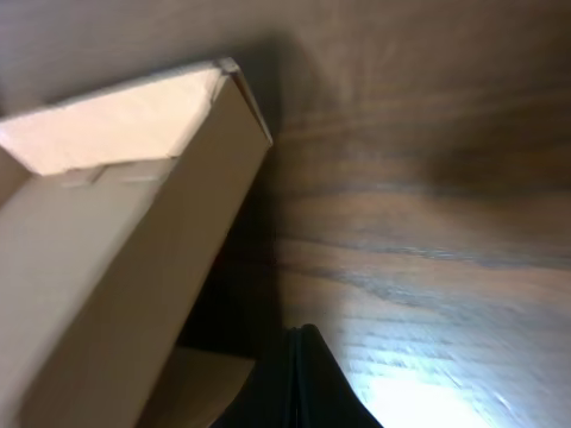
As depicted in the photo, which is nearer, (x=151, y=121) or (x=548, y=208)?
(x=548, y=208)

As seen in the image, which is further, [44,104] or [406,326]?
[44,104]

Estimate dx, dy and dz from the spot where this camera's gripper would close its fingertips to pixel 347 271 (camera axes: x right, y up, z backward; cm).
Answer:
(2.5, 0.9, -7.6)

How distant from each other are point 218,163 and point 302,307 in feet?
0.262

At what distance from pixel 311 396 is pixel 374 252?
108 millimetres

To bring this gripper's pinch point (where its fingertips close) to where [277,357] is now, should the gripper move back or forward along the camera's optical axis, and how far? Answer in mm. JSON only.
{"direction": "back", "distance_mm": 19}

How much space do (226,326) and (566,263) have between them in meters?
0.154

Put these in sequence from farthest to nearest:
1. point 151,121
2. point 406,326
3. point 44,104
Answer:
point 44,104, point 151,121, point 406,326

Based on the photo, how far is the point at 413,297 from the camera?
15.7 cm

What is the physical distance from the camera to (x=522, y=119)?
0.446 ft

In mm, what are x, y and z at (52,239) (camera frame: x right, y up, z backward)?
(-114, -13, -192)

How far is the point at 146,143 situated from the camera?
0.629ft

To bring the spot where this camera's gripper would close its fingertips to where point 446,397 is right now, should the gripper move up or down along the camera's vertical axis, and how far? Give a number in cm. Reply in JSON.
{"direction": "down", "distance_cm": 3.9}

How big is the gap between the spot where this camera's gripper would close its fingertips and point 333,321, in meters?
0.083

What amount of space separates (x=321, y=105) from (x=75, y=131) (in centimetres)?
13.2

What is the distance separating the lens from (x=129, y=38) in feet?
0.765

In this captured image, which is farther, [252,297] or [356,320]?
[252,297]

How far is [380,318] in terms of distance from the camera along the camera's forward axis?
164 millimetres

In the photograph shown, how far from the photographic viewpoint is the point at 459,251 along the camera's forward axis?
0.148 m

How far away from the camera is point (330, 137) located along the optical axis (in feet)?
0.566

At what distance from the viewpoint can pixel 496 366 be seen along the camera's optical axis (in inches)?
5.62

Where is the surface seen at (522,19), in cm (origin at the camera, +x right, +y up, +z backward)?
(8.6, 7.0, -13.5)

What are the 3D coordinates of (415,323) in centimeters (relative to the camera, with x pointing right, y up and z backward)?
(5.4, -4.5, -15.7)

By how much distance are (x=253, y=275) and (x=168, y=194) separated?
0.081 metres

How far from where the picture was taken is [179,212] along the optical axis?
0.428ft

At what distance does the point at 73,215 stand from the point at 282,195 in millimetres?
109

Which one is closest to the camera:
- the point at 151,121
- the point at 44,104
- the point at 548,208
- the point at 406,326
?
the point at 548,208
